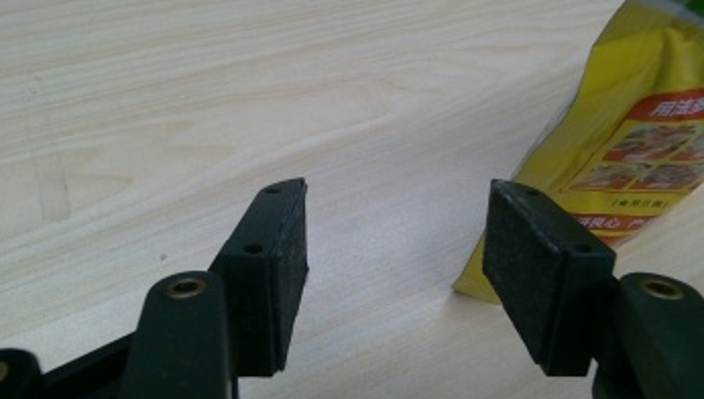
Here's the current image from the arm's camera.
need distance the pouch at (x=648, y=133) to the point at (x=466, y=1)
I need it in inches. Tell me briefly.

As the crow flies, the pouch at (x=648, y=133) to the point at (x=466, y=1) is 8.3 inches.

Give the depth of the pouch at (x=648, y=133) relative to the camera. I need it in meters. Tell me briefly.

The pouch at (x=648, y=133) sits 0.086 meters from the camera.

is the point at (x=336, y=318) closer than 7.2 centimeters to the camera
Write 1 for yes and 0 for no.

0

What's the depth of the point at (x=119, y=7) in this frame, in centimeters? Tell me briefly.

Measured from the camera, the point at (x=119, y=7) is 24.0 centimeters away.

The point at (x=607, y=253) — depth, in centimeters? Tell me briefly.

In this image, the depth of the point at (x=607, y=253) is roughly 7.2 centimeters.

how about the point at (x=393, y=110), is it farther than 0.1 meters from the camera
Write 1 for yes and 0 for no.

1

